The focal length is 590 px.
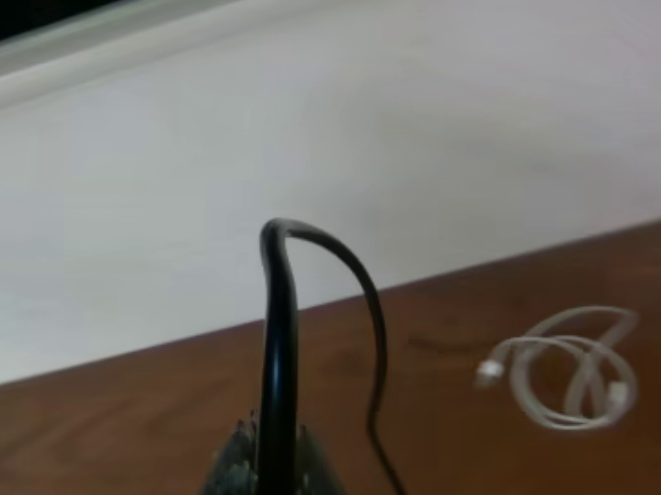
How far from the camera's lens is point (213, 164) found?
0.506m

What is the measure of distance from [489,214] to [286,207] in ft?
0.710

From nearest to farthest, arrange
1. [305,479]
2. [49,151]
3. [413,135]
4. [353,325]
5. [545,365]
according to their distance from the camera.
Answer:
[305,479], [49,151], [413,135], [545,365], [353,325]

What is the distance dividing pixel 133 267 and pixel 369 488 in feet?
1.037

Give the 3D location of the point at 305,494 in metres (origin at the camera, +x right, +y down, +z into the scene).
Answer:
(-0.003, 0.030, 0.070)

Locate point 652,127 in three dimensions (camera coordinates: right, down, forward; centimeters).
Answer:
(29.6, -11.0, 58.8)

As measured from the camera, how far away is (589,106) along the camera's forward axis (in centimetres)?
55.1

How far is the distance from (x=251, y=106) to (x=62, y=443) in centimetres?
43.9

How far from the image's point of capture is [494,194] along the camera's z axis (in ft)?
2.002

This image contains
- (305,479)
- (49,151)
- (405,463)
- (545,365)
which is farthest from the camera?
(545,365)

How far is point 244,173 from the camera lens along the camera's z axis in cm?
52.0

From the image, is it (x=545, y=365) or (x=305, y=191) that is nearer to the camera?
(x=305, y=191)

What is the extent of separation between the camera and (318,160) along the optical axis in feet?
1.734

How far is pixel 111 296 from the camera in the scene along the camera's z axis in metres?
0.607

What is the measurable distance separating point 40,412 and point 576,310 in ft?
2.003

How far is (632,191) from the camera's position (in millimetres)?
650

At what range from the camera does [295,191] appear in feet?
1.806

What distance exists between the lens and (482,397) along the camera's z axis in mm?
599

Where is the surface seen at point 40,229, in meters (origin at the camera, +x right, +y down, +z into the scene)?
(-0.267, -0.017, 0.516)

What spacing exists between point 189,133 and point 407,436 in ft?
1.162

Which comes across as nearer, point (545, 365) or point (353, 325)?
point (545, 365)

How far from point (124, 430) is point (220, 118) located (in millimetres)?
373

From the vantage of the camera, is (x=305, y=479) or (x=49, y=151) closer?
(x=305, y=479)
